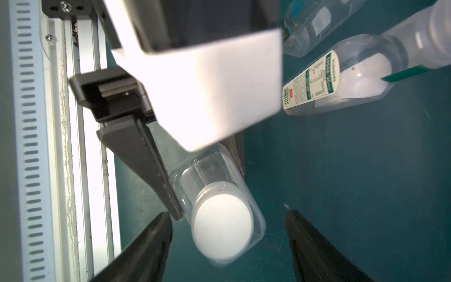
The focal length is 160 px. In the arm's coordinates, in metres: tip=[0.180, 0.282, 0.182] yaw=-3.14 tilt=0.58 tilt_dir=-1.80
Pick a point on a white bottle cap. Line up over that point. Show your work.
White bottle cap: at (223, 218)
Spot straight below the gripper: (226, 222)
Gap right in the image: about -0.002 m
Gap up in the image: about 0.002 m
Image right, in the arm's axes = (cos(yaw), sin(yaw)) = (cos(-3.14), sin(-3.14)) = (-1.000, -0.002)
Image up, in the arm's axes = (-sin(yaw), cos(yaw)) = (0.002, -1.000)
Move = gap right * image right + gap up * image up = -0.002 * (-1.000, -0.002) + 0.002 * (0.002, -1.000) = (0.002, -0.002) m
New position = tip + move = (0.180, 0.282) + (0.002, -0.002) = (0.182, 0.280) m
Distance to move = sqrt(0.002^2 + (-0.002)^2) = 0.003 m
Lined up to begin with (within 0.02 m)? 0.003 < 0.02, so yes
